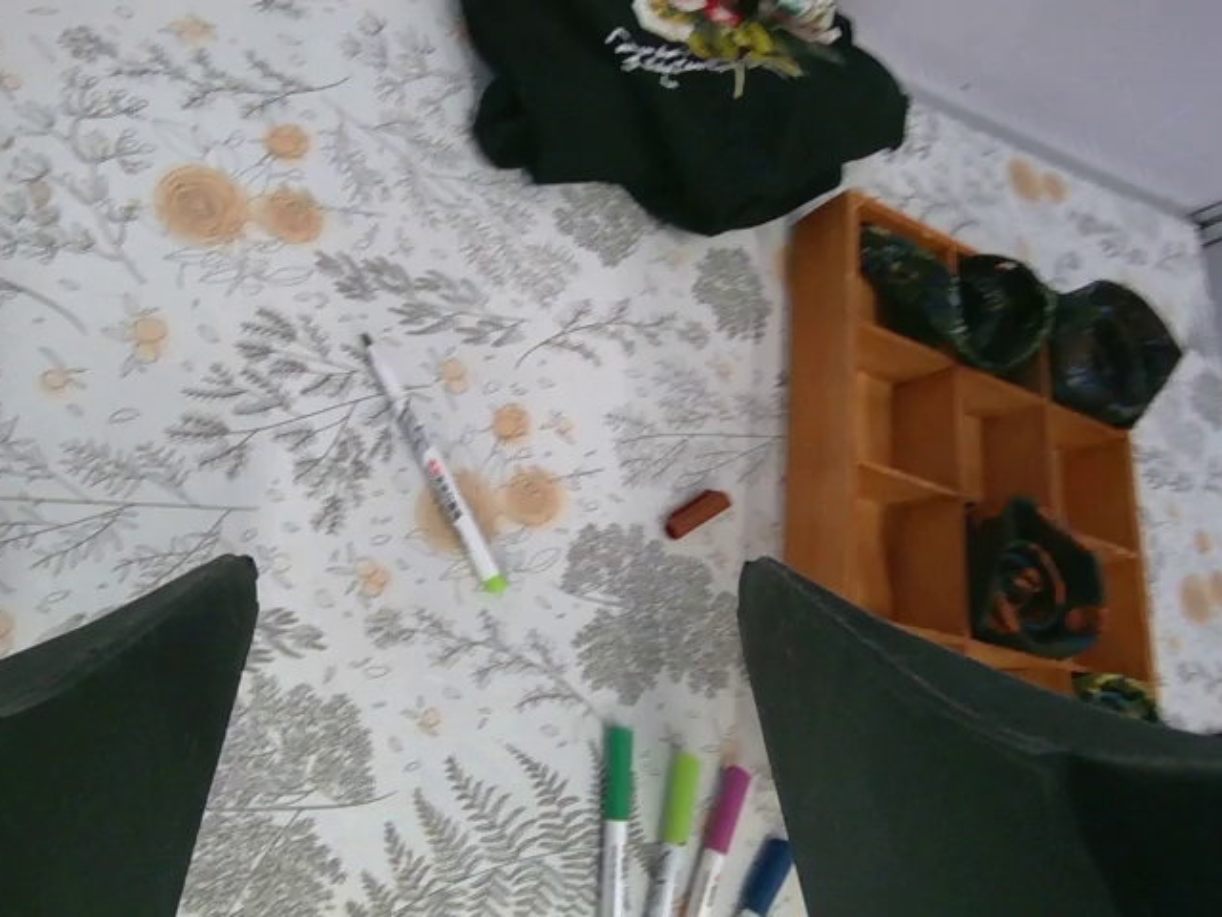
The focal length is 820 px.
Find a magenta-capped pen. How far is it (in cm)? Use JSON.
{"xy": [734, 782], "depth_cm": 41.2}
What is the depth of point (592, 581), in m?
0.412
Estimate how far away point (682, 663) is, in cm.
42.4
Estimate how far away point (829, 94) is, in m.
0.500
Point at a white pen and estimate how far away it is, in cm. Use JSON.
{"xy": [436, 469], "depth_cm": 38.4}
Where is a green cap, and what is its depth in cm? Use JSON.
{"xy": [621, 740], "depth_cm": 39.3}
